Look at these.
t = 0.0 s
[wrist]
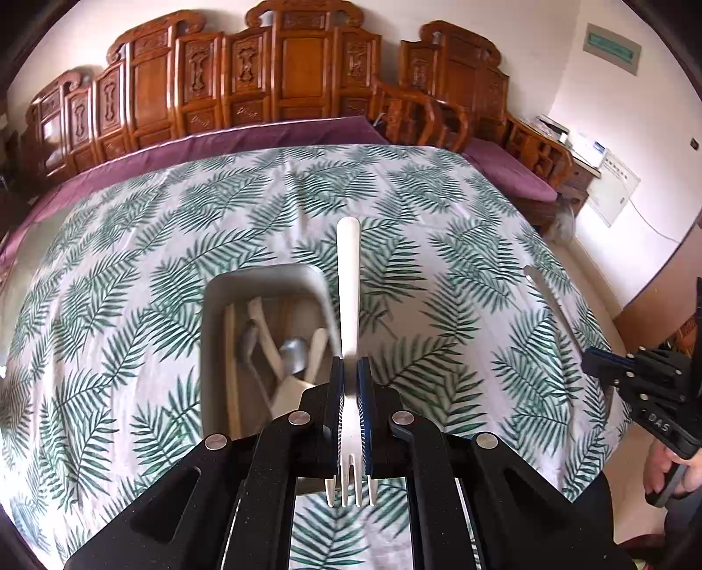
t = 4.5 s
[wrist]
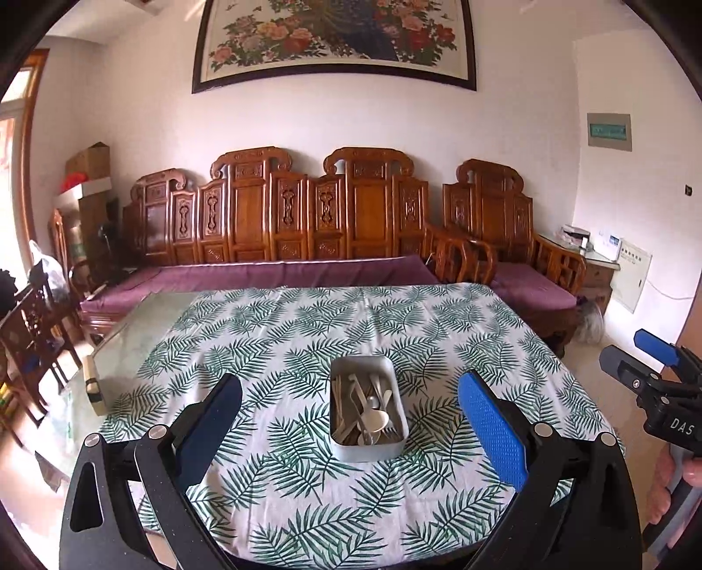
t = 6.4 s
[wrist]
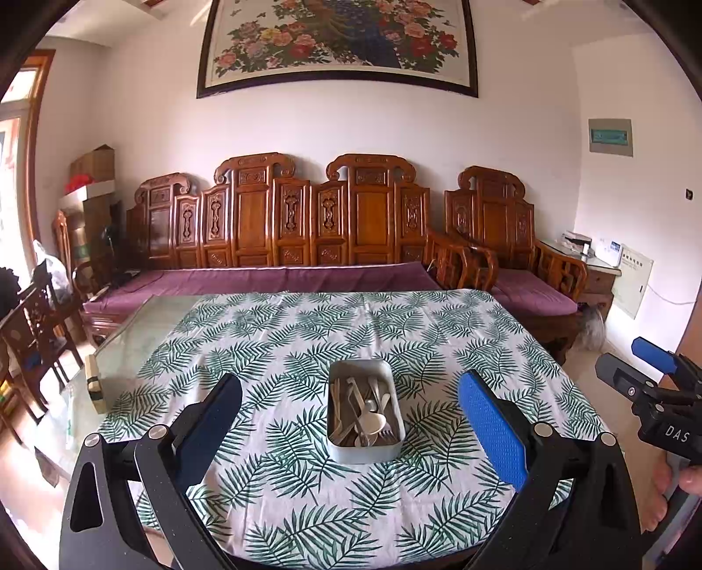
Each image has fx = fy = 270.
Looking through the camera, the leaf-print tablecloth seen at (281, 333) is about 71.1 centimeters away.
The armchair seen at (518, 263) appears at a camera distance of 156.4 centimeters.
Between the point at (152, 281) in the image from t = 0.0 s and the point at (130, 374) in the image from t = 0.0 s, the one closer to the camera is the point at (130, 374) in the image from t = 0.0 s.
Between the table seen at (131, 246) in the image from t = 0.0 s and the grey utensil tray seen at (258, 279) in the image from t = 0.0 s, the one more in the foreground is the grey utensil tray.
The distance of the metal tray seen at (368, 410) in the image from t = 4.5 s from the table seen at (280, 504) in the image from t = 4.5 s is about 22.8 centimeters.
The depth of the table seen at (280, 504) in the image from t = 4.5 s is 29.7 centimeters.
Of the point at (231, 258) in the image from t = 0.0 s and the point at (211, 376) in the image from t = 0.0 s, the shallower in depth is the point at (211, 376) in the image from t = 0.0 s.
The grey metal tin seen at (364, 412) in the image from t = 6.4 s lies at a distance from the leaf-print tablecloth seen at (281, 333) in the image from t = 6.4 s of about 34.8 centimeters.
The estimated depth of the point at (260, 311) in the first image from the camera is 26.9 centimeters.
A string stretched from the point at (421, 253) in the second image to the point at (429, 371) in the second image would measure 109.8 centimeters.
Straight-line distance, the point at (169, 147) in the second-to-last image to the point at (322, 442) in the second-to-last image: 190.0 centimeters.
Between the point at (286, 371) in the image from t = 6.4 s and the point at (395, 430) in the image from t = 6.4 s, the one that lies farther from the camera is the point at (286, 371) in the image from t = 6.4 s.
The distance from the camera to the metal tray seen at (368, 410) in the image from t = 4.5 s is 45.4 centimeters.
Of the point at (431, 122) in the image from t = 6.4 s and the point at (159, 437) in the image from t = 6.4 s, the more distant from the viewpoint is the point at (431, 122) in the image from t = 6.4 s.
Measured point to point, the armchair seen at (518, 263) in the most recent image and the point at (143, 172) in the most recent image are 270.3 centimeters apart.
